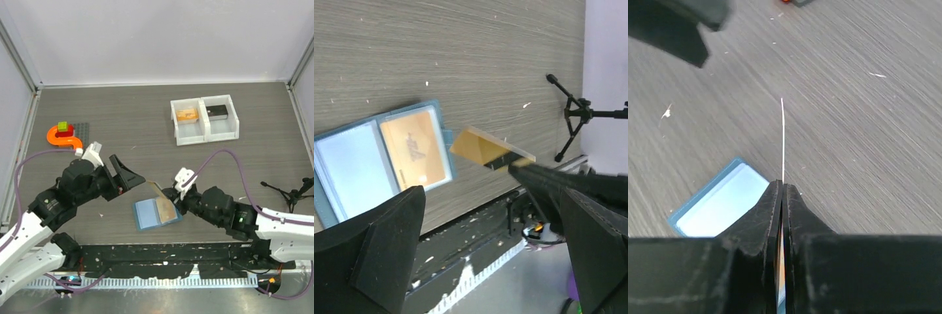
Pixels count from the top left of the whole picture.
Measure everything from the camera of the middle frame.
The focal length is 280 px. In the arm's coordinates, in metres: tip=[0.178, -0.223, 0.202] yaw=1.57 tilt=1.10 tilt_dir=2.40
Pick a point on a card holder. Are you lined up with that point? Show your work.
Card holder: at (343, 169)
Going straight down, the gripper lands at: (332, 159)
Offset right in the image ~ 0.009 m
Offset up in the image ~ -0.012 m
Image right, in the arm's axes = (cos(yaw), sin(yaw)) = (cos(1.57), sin(1.57)) = (0.001, 1.000)
Image up, in the arm's axes = (-sin(yaw), cos(yaw)) = (-1.000, 0.001)
Move = offset right * image right + offset up * image up = 0.009 * (0.001, 1.000) + (-0.012) * (-1.000, 0.001) = (0.012, 0.009) m
Target = tip + move = (0.178, -0.223) + (0.012, 0.009) = (0.190, -0.214) m
Length of the move = sqrt(0.012**2 + 0.009**2) = 0.015 m
Lined up (within 0.02 m)? 0.015 < 0.02, so yes
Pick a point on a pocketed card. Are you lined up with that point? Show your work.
Pocketed card: at (416, 155)
Going straight down, the gripper lands at: (332, 159)
Offset right in the image ~ 0.086 m
Offset up in the image ~ -0.006 m
Image right, in the arm's axes = (cos(yaw), sin(yaw)) = (cos(1.57), sin(1.57)) = (0.001, 1.000)
Image up, in the arm's axes = (-sin(yaw), cos(yaw)) = (-1.000, 0.001)
Move = offset right * image right + offset up * image up = 0.086 * (0.001, 1.000) + (-0.006) * (-1.000, 0.001) = (0.006, 0.086) m
Target = tip + move = (0.178, -0.223) + (0.006, 0.086) = (0.184, -0.137) m
Length of the move = sqrt(0.006**2 + 0.086**2) = 0.086 m
Lined up (within 0.02 m)? 0.086 >= 0.02, so no
